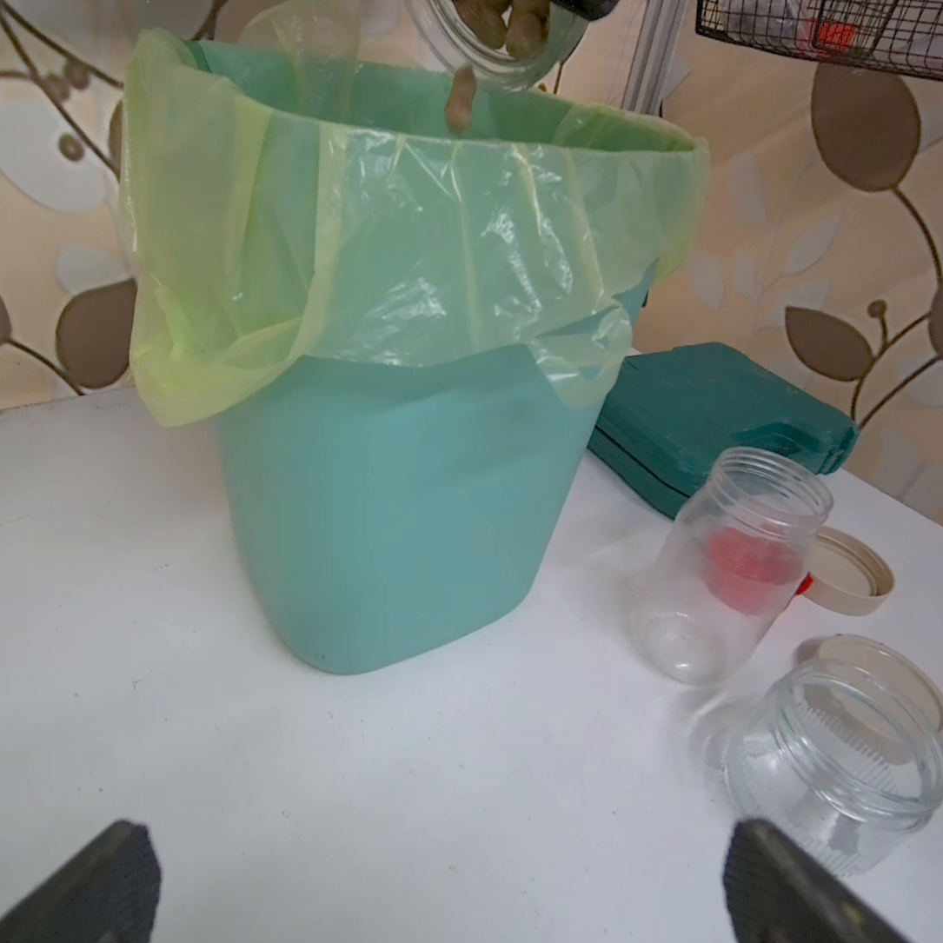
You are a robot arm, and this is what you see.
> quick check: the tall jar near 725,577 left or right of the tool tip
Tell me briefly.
Right, I think.
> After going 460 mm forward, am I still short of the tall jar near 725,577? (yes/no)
no
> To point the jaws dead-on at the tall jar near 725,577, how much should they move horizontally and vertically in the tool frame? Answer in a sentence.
The gripper should go 157 mm to the right and 84 mm down.
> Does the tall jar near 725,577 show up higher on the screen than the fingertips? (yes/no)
Yes.
